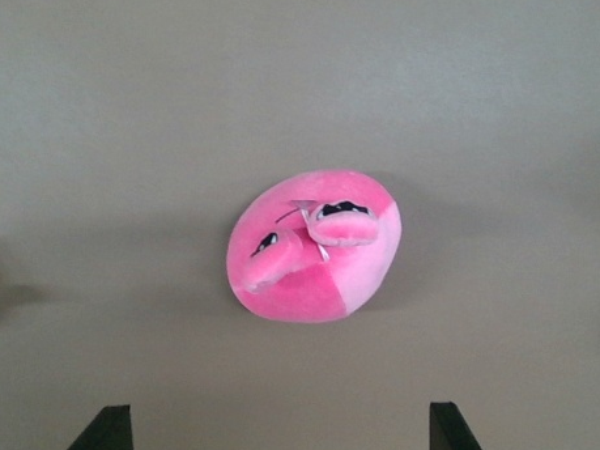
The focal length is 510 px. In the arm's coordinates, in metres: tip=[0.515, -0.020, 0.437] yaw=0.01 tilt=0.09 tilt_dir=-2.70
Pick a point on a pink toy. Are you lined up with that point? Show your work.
Pink toy: at (314, 245)
Spot straight below the gripper: (325, 248)
Offset right in the image ≈ -0.010 m
Offset up in the image ≈ 0.003 m
Image right, in the arm's axes = (cos(yaw), sin(yaw)) = (cos(0.01), sin(0.01)) = (1.000, 0.010)
Image up, in the arm's axes = (-sin(yaw), cos(yaw)) = (-0.010, 1.000)
Move = offset right × image right + offset up × image up = -0.010 × (1.000, 0.010) + 0.003 × (-0.010, 1.000) = (-0.010, 0.003) m
New position = tip + move = (0.515, -0.020) + (-0.010, 0.003) = (0.505, -0.017) m
Distance to move = √((-0.010)² + 0.003²) = 0.010 m
Lined up (within 0.02 m)? 0.010 < 0.02, so yes
